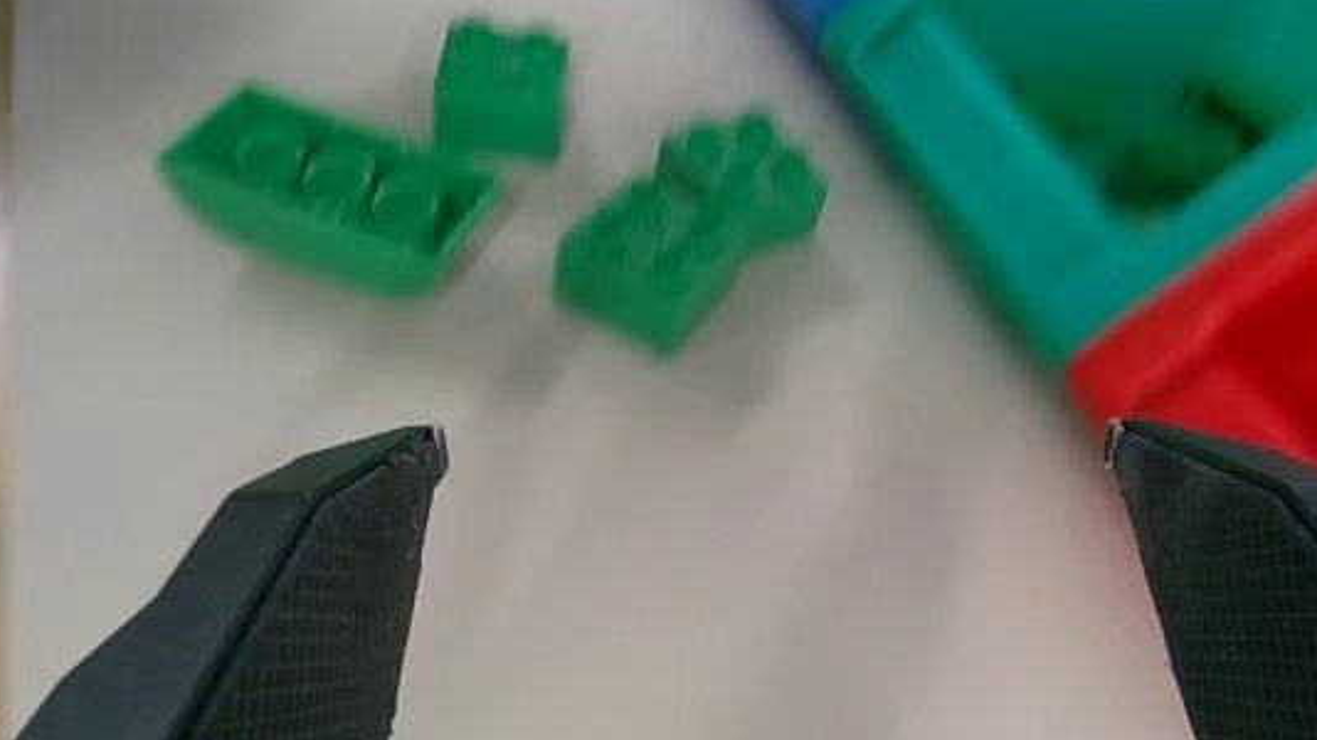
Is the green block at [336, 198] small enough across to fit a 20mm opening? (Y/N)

N.

